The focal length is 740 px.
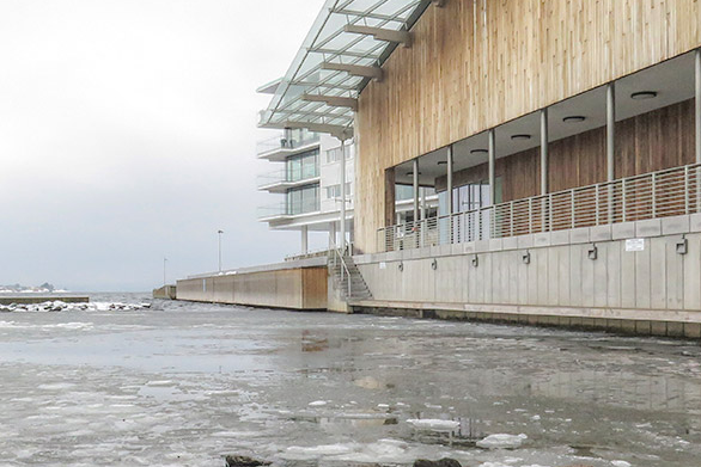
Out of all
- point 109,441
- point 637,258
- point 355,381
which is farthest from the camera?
point 637,258

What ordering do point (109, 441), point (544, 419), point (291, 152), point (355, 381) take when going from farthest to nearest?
point (291, 152) > point (355, 381) > point (544, 419) > point (109, 441)

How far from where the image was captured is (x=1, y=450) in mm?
4976

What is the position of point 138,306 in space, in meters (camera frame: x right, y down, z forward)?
(-12.24, 4.19, 41.23)

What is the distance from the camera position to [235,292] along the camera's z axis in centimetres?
4816

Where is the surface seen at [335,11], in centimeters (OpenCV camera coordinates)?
(-64, -848, 2892)

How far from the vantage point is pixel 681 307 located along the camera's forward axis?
17.8 metres

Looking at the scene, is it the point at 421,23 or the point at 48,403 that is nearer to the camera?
the point at 48,403

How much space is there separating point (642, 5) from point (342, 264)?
18654mm

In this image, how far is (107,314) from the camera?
30902 millimetres

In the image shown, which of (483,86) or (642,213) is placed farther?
(483,86)

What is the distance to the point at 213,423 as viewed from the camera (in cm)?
621

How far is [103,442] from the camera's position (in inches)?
209

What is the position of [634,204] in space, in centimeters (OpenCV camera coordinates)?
(842, -81, 2325)

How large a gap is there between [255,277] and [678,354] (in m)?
32.1

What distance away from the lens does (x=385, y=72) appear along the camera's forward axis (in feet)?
111

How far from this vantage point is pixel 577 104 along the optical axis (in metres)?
23.8

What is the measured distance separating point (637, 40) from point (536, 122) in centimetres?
615

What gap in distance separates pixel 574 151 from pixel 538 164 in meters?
2.35

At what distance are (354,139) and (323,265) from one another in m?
6.78

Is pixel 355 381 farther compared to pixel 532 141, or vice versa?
pixel 532 141

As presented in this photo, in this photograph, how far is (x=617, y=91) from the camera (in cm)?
2234

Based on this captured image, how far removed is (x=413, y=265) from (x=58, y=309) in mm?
18525
